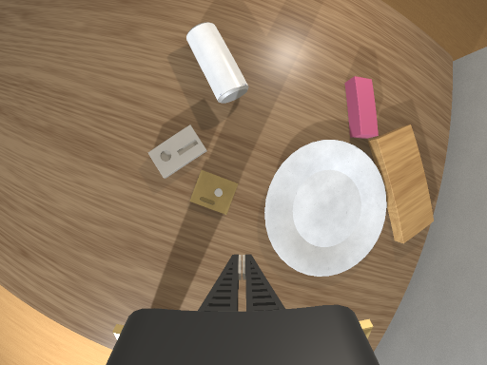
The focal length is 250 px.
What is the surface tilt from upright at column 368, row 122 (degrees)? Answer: around 90°
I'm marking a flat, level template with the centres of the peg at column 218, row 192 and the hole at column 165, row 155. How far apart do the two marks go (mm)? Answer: around 98 millimetres
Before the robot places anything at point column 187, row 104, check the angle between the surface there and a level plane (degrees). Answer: around 0°
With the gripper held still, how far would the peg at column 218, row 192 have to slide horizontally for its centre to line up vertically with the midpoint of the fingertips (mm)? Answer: around 32 millimetres
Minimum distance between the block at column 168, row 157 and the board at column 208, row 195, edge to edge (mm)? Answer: around 20 millimetres
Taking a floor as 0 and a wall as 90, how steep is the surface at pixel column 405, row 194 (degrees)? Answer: around 0°
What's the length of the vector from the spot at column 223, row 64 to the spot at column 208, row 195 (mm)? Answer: around 202 millimetres
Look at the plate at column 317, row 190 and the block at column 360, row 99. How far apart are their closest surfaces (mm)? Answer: around 16 millimetres
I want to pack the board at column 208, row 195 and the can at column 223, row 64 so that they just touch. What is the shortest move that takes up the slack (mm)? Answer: around 109 millimetres
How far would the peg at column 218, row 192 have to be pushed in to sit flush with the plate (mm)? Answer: around 16 millimetres
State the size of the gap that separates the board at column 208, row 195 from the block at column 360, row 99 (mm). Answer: around 221 millimetres
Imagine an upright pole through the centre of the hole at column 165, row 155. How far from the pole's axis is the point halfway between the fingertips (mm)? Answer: around 125 millimetres
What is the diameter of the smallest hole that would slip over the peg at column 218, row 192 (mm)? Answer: around 12 millimetres
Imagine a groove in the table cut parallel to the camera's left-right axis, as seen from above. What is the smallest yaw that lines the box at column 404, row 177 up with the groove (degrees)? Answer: around 68°
